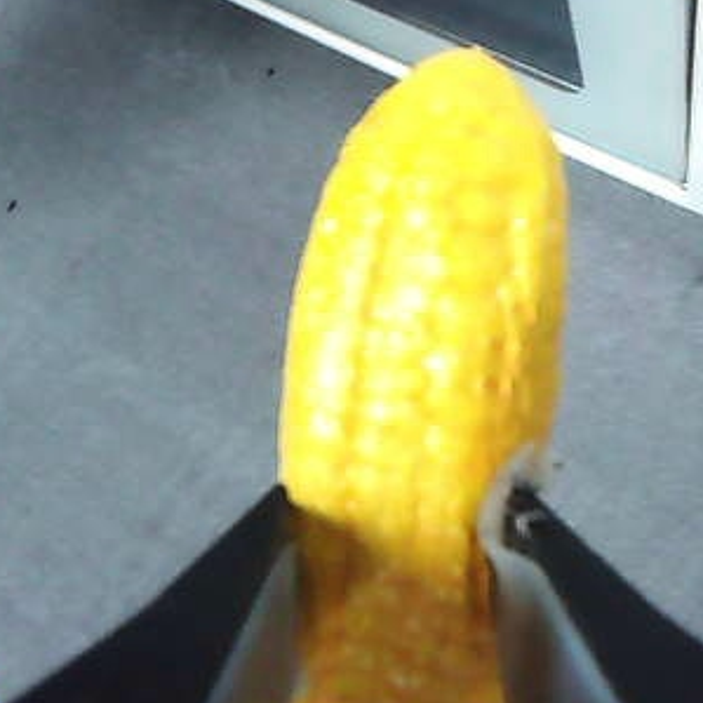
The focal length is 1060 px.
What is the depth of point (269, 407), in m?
0.390
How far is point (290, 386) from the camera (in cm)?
12.4
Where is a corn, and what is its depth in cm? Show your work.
Location: (422, 365)
Edge pixels: (280, 454), (504, 475)
Span in pixels = sqrt((504 - 280)**2 + (475 - 454)**2) = 225 px
Real span ~ 2.6 cm
Distance from the camera = focal length * real span / span in pixels = 1060 * 2.6 / 225 = 12.2 cm
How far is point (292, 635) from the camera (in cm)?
11.5
